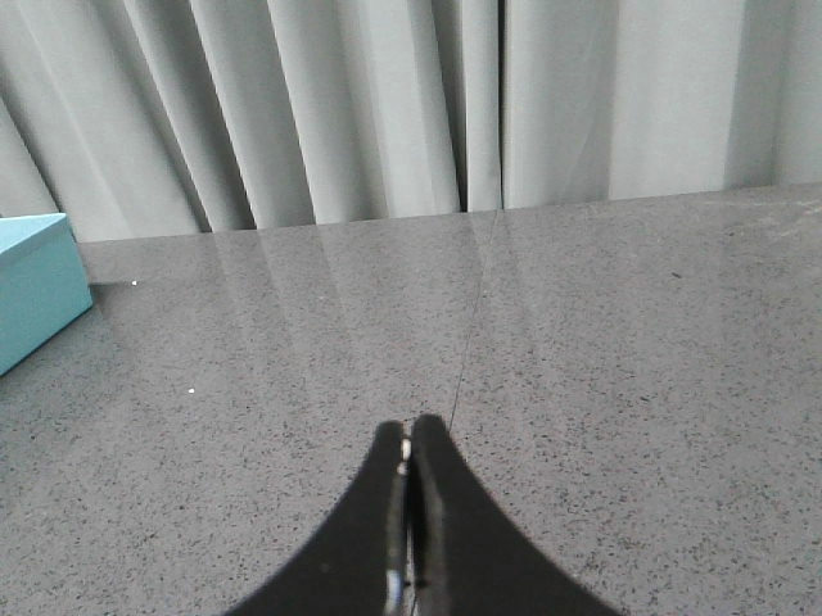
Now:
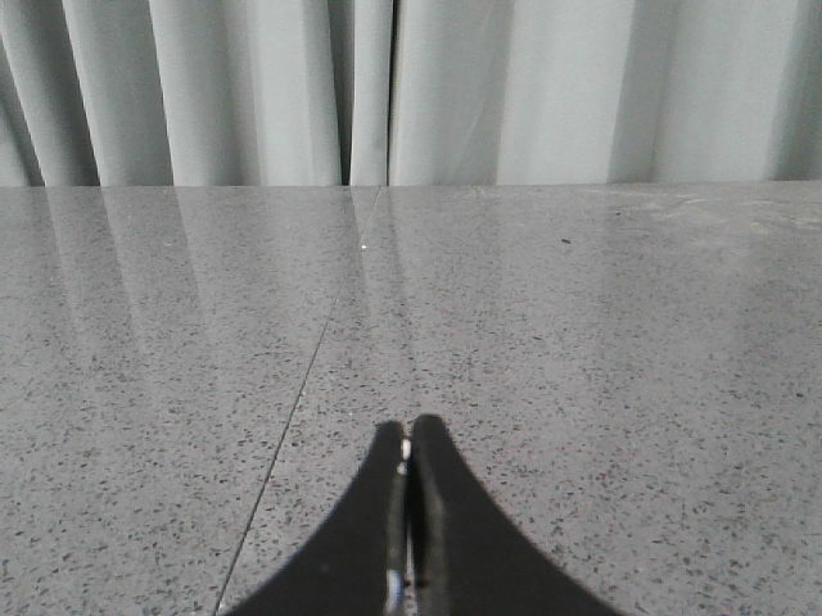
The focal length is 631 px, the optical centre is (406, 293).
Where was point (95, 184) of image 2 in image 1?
[252, 227]
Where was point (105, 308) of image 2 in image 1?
[284, 369]
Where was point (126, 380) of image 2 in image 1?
[311, 443]
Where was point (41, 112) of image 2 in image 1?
[204, 170]
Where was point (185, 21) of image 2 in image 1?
[315, 82]
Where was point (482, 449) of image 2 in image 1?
[592, 517]
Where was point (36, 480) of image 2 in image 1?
[264, 536]
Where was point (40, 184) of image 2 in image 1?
[208, 230]
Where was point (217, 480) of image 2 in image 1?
hidden
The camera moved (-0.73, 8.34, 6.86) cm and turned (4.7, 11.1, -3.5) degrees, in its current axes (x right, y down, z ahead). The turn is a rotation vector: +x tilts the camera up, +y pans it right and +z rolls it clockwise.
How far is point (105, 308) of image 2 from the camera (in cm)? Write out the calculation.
Match in image 1: (284, 369)
Lens distortion: small
Without the rotation = (284, 369) rotated by (-4.7, -11.1, 3.5) degrees = (141, 416)
Disparity in y = 416 - 308 = 108 px
Pixels from centre = 416 - 293 = 123 px
Depth = (focal length * move down - pixels from centre * move ahead) / disparity = (631 * 8.34 - 123 * 6.86) / 108 = (5262.54 - 843.78) / 108 = 4418.76 / 108 = 40.9 cm
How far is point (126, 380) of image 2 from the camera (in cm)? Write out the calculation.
Match in image 1: (311, 443)
Lens distortion: small
Without the rotation = (311, 443) rotated by (-4.7, -11.1, 3.5) degrees = (165, 498)
Disparity in y = 498 - 380 = 118 px
Pixels from centre = 498 - 293 = 205 px
Depth = (focal length * move down - pixels from centre * move ahead) / disparity = (631 * 8.34 - 205 * 6.86) / 118 = (5262.54 - 1406.3) / 118 = 3856.24 / 118 = 32.7 cm
